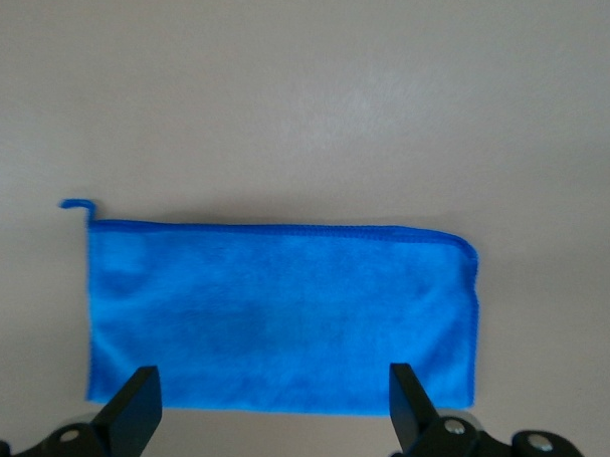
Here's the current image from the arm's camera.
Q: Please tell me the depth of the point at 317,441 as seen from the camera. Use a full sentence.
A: In this image, the depth of the point at 317,441 is roughly 30.7cm.
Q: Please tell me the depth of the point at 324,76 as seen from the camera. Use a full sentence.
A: In this image, the depth of the point at 324,76 is roughly 26.8cm.
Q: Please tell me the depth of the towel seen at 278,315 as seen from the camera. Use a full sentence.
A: In this image, the depth of the towel seen at 278,315 is roughly 29.0cm.
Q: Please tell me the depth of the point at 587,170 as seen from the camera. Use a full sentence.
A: In this image, the depth of the point at 587,170 is roughly 27.9cm.
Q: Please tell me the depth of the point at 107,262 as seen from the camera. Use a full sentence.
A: In this image, the depth of the point at 107,262 is roughly 28.3cm.
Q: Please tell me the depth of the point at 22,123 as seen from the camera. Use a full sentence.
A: In this image, the depth of the point at 22,123 is roughly 27.0cm.
